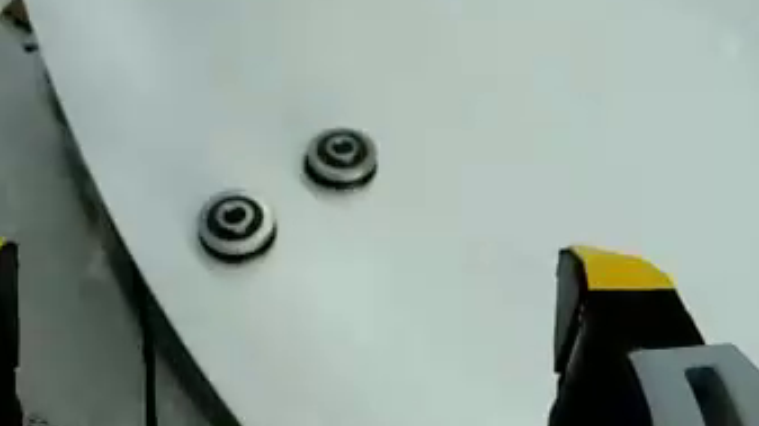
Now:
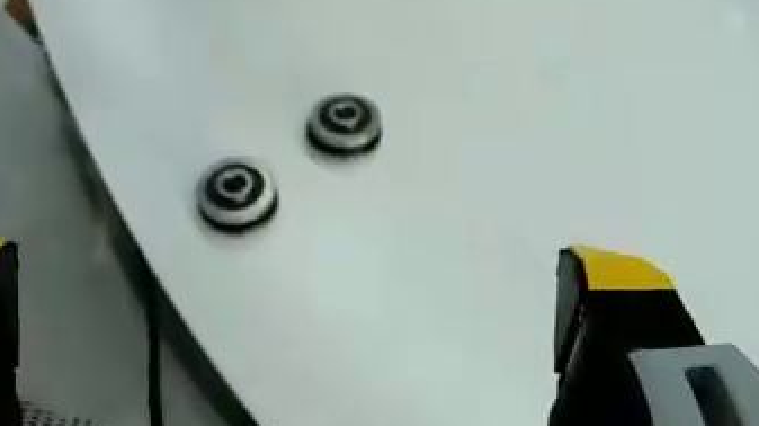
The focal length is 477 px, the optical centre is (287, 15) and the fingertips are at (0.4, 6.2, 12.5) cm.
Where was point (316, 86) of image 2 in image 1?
[314, 118]
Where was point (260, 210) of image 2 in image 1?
[259, 241]
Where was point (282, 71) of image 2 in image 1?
[281, 95]
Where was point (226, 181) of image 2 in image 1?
[226, 213]
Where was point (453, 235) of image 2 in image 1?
[449, 265]
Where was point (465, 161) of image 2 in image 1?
[461, 192]
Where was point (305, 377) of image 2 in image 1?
[302, 403]
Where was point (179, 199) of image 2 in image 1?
[179, 228]
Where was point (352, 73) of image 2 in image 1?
[350, 103]
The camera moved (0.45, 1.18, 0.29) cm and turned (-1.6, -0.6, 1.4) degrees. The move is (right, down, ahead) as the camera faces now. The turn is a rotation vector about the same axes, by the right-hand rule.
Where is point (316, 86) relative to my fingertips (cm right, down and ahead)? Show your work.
Same point in image 1: (314, 118)
Lens distortion: too large to triangulate
Depth ≈ 32.4 cm
Right of the camera = (x − centre x) × depth / focal length = (316 − 287) × 32.4 / 477 = 2.0 cm
Down from the camera = (y − centre y) × depth / focal length = (86 − 15) × 32.4 / 477 = 4.8 cm
Offset = (right, down, depth) − fingertips = (2.0, 4.8, 32.4) − (0.4, 6.2, 12.5) = (1.6, -1.4, 19.9) cm
Between the fingers? no
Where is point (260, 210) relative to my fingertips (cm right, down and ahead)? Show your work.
Same point in image 1: (259, 241)
Lens distortion: too large to triangulate
Depth ≈ 21.9 cm
Right of the camera ≈ -1.3 cm
Down from the camera ≈ 9.5 cm
Offset = (right, down, depth) − fingertips = (-1.3, 9.5, 21.9) − (0.4, 6.2, 12.5) = (-1.7, 3.3, 9.4) cm
Between the fingers? no
